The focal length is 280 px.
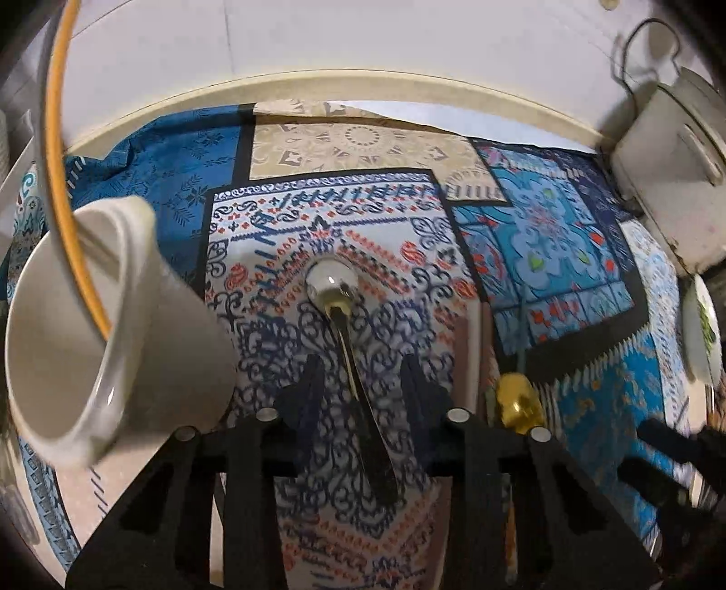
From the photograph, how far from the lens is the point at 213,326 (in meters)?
0.12

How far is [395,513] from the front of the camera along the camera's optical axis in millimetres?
111

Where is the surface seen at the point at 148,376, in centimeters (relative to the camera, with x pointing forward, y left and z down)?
(5.3, 5.5, 2.2)

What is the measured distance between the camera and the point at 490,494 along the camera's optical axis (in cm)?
4.6

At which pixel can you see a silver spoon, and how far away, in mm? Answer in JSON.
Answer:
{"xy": [338, 313], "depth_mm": 147}

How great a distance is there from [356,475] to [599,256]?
0.28m

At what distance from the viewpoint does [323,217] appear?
0.18m

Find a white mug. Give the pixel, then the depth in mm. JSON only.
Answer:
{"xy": [178, 348], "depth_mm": 73}

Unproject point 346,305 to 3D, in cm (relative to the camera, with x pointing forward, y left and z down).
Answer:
(15.0, 0.9, 0.7)

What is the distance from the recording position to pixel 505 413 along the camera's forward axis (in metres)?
0.13

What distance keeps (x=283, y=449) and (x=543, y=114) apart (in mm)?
416

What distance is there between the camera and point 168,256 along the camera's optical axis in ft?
0.51

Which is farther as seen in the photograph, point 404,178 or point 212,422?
point 404,178

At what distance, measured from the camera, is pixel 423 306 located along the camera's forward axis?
160 millimetres

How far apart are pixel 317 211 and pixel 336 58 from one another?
16.4 centimetres

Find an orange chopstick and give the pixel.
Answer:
(58, 149)

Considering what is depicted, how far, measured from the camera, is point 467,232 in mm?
186

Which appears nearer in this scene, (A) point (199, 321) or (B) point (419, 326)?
(A) point (199, 321)

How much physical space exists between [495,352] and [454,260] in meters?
0.07

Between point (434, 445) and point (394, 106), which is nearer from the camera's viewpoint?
point (434, 445)
